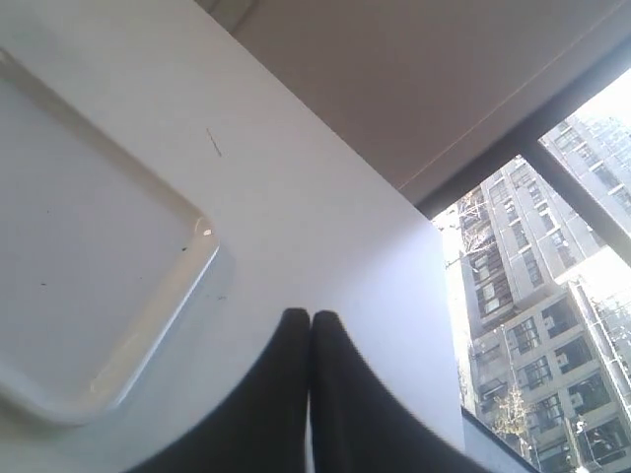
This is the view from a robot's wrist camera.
the camera and the tray located at <187, 286> more than 72 cm apart? Answer: no
closest to cam between the surface at <318, 44> and the surface at <79, 320>? Answer: the surface at <79, 320>
Checking: how far is the surface at <342, 106> from my camera right now? Use centimetres. Answer: 91.6 cm
From where this photo was taken, how far away is the surface at <464, 69>? Use centimetres. Answer: 85.7 cm
Is the surface at <419, 369> further back in the scene than the surface at <464, 146>? Answer: no
Does the surface at <452, 129> lie beyond 170 cm of the camera? Answer: no
